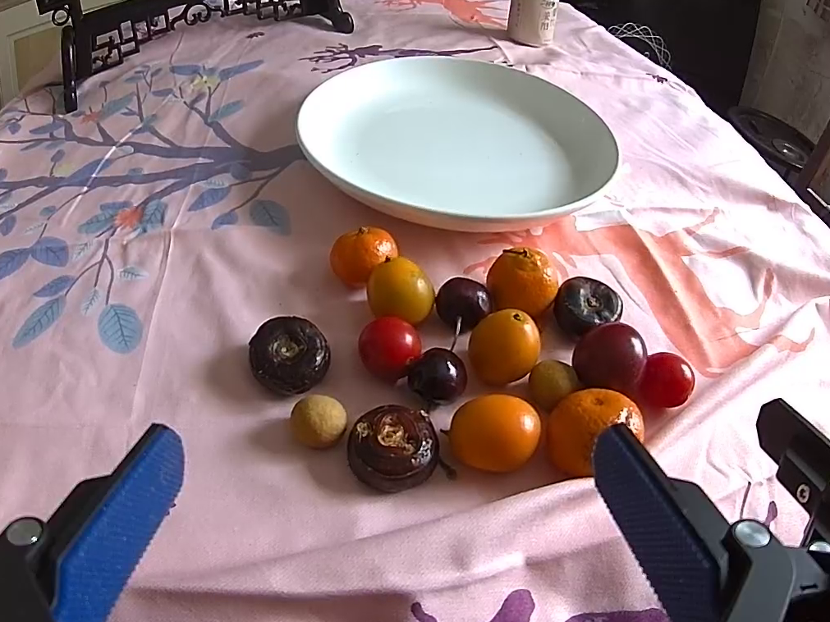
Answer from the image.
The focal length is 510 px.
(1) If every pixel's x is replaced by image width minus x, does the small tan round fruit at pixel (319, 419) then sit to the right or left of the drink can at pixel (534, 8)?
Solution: Right.
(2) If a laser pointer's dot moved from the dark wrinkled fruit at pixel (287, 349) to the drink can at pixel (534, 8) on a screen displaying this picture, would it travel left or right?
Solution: Right.
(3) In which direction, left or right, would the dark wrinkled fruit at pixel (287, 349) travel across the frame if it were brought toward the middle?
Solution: Right.
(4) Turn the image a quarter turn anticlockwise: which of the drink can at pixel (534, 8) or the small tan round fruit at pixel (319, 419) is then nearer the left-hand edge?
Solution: The drink can.
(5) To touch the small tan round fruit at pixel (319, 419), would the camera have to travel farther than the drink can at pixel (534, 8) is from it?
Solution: No.
